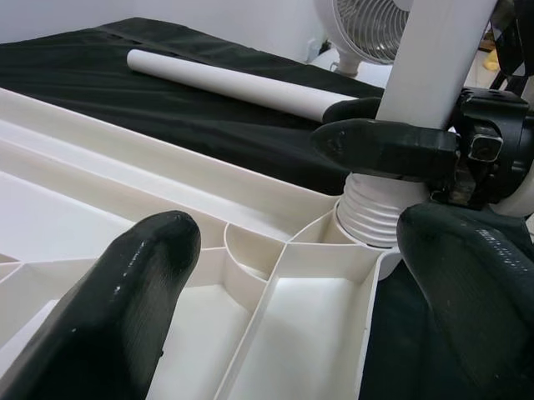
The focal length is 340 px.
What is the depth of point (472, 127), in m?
0.156
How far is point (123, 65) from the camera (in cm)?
43.6
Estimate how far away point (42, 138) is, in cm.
28.4
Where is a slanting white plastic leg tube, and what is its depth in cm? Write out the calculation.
Location: (304, 102)
Opposite edges: (236, 98), (241, 72)
Apparent size = sqrt((241 - 236)^2 + (98 - 72)^2) = 26 px
True size ≈ 3.0 cm
Distance from the camera = focal length * true size / apparent size = 340 * 3.0 / 26 = 39.2 cm
